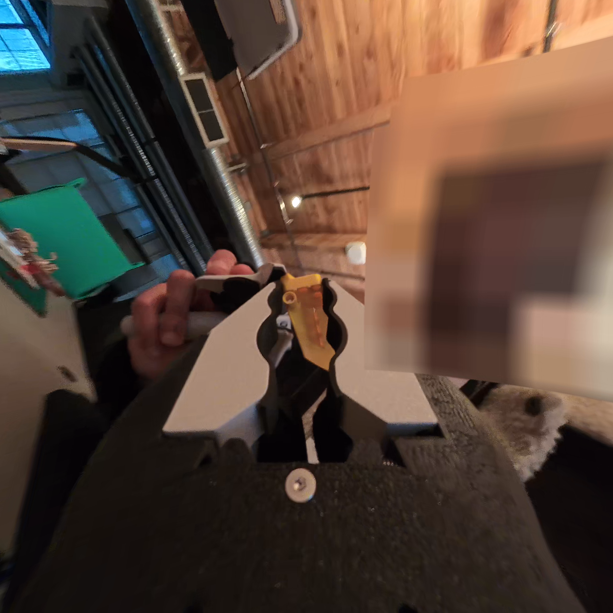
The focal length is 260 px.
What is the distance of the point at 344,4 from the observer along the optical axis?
2.130 metres

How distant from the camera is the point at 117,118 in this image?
4.735m

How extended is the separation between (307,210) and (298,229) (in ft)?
1.412

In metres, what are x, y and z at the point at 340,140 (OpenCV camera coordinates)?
(0.371, -1.813, 2.806)

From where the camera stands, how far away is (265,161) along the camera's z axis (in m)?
2.935

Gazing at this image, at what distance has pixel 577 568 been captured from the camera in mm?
145

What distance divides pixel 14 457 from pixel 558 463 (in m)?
0.411

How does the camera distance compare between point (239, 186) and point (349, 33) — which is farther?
point (239, 186)

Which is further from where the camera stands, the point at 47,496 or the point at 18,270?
the point at 18,270

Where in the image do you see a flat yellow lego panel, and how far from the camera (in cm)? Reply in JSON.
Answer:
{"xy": [312, 321], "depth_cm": 14.4}

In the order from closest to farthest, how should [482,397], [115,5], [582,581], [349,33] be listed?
[582,581] < [482,397] < [349,33] < [115,5]

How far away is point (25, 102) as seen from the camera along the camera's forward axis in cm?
456.6

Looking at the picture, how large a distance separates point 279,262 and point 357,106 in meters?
2.883

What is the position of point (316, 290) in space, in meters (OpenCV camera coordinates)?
(0.006, -0.009, 0.145)

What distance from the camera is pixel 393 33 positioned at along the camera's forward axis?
201.8 centimetres

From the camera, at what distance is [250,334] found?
0.094 meters

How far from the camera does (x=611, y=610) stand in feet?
0.425

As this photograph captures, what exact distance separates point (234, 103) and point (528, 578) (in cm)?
460.8
